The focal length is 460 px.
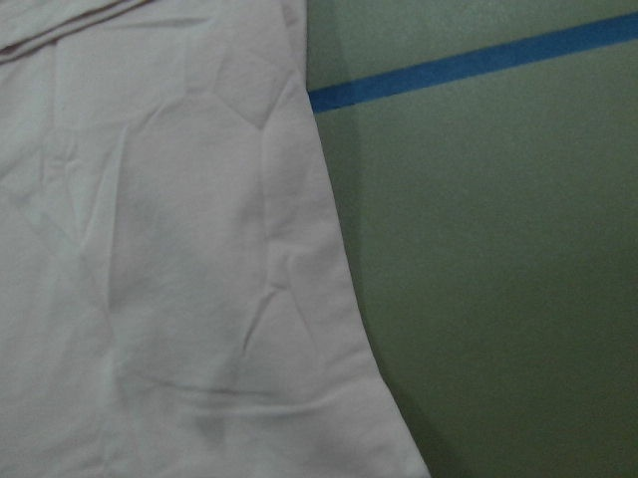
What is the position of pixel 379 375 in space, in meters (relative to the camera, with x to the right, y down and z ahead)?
(0.022, 0.052, 0.174)

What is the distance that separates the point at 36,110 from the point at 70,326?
10.1cm

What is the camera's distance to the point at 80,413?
0.19m

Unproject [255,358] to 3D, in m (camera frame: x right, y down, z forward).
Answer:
(-0.025, 0.047, 0.178)

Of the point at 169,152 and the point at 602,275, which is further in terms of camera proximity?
the point at 169,152

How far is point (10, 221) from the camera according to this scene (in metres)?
0.21

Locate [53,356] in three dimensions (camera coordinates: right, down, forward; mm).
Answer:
(-115, 51, 198)

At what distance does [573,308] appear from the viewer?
0.537 ft

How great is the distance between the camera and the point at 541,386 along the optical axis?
16.4 cm

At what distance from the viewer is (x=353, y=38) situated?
0.19 m

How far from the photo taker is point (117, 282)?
197mm

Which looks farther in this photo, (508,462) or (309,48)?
(309,48)

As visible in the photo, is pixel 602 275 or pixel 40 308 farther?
pixel 40 308

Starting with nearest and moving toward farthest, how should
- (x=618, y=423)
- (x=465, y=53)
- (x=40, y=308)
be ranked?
(x=618, y=423) < (x=465, y=53) < (x=40, y=308)

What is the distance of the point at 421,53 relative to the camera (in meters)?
0.18

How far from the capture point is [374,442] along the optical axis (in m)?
0.17

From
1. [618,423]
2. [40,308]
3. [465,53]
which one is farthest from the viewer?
[40,308]

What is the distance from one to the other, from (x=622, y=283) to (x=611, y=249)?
0.040ft

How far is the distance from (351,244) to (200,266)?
6.2cm

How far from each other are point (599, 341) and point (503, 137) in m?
0.08

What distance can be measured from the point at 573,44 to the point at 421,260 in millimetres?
98

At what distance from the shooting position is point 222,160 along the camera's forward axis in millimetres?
191

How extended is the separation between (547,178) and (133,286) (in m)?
0.17
